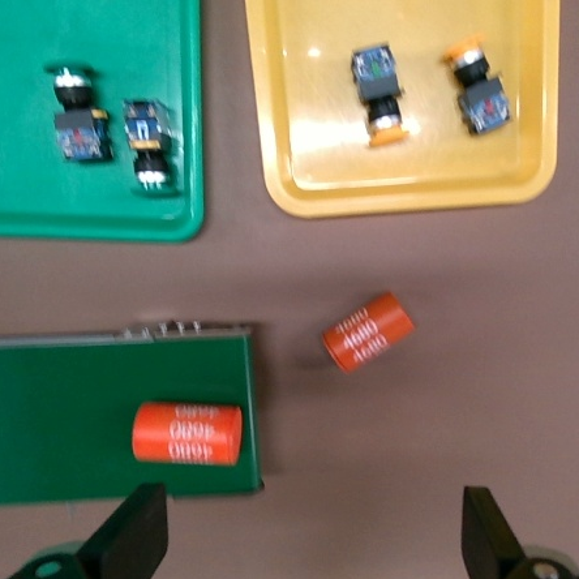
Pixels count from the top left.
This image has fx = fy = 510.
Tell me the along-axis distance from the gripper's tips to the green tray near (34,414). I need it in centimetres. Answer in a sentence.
Counting only the direction the gripper points, the green tray near (34,414) is ahead of the jaw tips by 27.1 centimetres.
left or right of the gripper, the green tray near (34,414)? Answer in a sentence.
Compared with the jaws, the green tray near (34,414) is off to the left.
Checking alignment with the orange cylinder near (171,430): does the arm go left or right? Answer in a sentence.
In this image, the orange cylinder near (171,430) sits on the gripper's left.
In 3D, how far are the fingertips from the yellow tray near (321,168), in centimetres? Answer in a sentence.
Measured at the fingertips, my distance to the yellow tray near (321,168) is 36.7 centimetres.
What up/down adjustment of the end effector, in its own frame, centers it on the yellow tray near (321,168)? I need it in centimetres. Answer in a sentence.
The up/down move of the end effector in its own frame that lines it up with the yellow tray near (321,168) is 16.0 centimetres up.
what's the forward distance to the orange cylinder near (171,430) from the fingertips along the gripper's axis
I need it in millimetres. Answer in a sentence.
In the gripper's forward direction, the gap from the tips to the orange cylinder near (171,430) measures 258 millimetres.
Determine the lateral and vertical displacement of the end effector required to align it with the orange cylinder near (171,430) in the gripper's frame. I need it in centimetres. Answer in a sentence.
To center the orange cylinder near (171,430) on the tool axis, the gripper moves 14.1 centimetres to the left and 6.9 centimetres down.
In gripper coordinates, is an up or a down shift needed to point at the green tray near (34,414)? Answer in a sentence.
In the end effector's frame, pointing straight at the green tray near (34,414) requires the gripper to move down.
